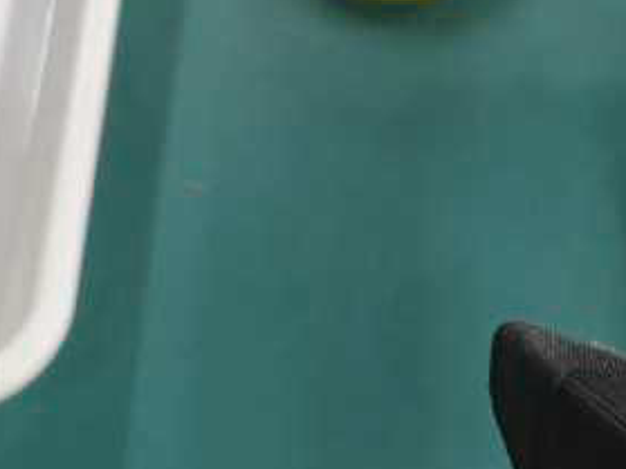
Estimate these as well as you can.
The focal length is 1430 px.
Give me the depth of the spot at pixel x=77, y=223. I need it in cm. The range from the camera to the spot at pixel x=77, y=223 is 36.3 centimetres.
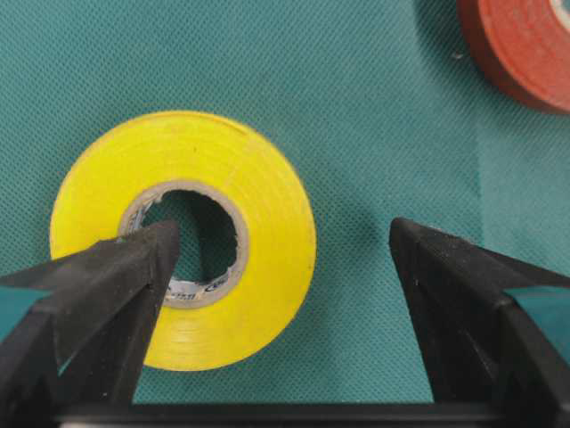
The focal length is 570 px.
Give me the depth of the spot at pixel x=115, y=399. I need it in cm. The range from the camera to the spot at pixel x=115, y=399 is 12.2 centimetres.
